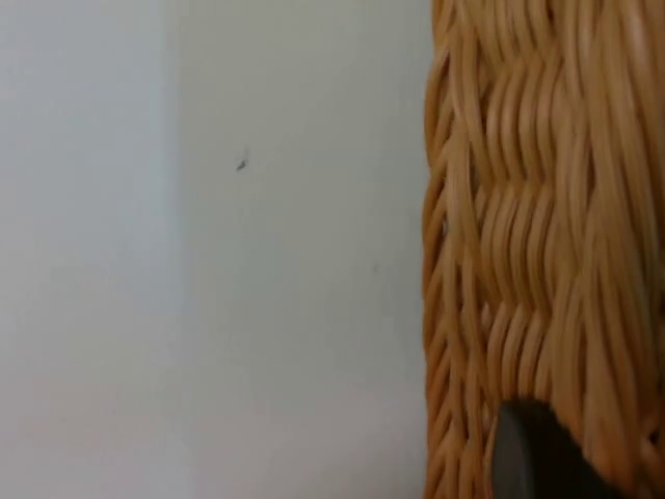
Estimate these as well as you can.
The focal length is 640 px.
(1) How far back from the lens is the basket at (540, 238)? Roughly is fine. Say it as you would aloud.
Solution: One hundred nineteen millimetres
(2) Please tell me the depth of the point at (482, 53) as seen from the camera. Roughly is fine. Say it as you would aloud.
Solution: One hundred thirty-two millimetres
(3) Depth estimate for the point at (147, 46), please. Roughly is fine. Say it as you would aloud.
Solution: One hundred thirty-eight millimetres
(4) Of the point at (511, 369) and the point at (372, 215), which one is farther from the camera?
Solution: The point at (372, 215)
(5) From the camera, how far is the point at (620, 61)? Roughly is fine. Say it as you would aloud.
Solution: Ninety-two millimetres
